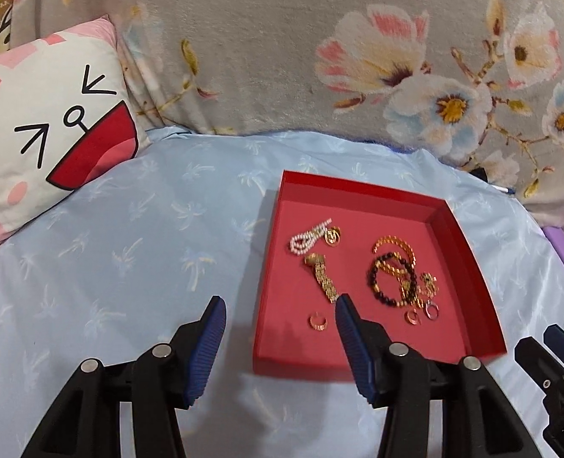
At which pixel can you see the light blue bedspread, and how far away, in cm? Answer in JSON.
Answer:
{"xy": [110, 253], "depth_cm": 25.7}

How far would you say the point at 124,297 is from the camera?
0.222 metres

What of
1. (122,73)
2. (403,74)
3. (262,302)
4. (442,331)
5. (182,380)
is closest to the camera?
(182,380)

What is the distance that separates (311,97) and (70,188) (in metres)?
0.433

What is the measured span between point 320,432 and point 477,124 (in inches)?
21.65

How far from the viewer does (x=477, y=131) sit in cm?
38.6

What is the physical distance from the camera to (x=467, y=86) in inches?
12.47

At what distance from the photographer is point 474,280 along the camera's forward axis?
0.774ft

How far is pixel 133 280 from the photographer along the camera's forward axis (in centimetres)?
23.9

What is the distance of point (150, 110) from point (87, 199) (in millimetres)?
245

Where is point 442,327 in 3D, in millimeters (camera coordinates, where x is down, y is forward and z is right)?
(108, 233, 177)

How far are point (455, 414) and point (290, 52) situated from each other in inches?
17.79

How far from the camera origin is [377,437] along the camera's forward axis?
0.496ft

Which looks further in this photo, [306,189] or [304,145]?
[304,145]

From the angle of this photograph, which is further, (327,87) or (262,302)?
(327,87)

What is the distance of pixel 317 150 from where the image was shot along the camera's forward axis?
440mm

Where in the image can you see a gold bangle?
(395, 247)

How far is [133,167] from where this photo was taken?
0.357m

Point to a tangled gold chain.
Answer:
[427,285]

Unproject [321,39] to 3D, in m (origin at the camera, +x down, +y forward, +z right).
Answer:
(-0.293, 0.322, 0.062)
